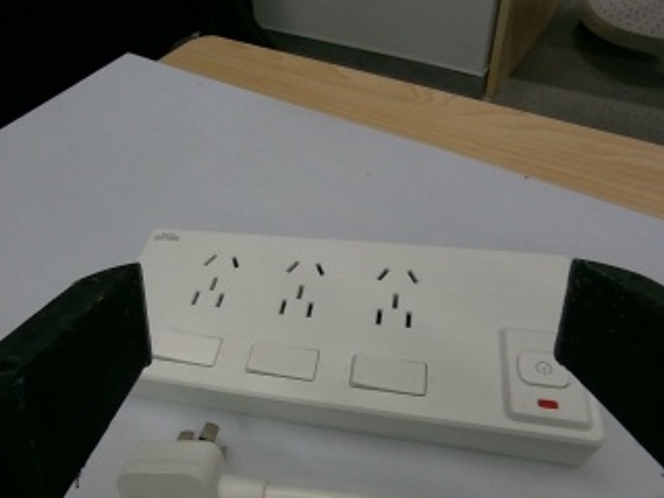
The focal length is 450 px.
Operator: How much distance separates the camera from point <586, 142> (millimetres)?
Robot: 329
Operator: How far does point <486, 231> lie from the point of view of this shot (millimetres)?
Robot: 257
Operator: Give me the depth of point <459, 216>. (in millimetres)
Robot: 267
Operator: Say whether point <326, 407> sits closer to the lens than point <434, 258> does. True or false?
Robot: True
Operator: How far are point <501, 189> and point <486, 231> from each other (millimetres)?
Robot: 36
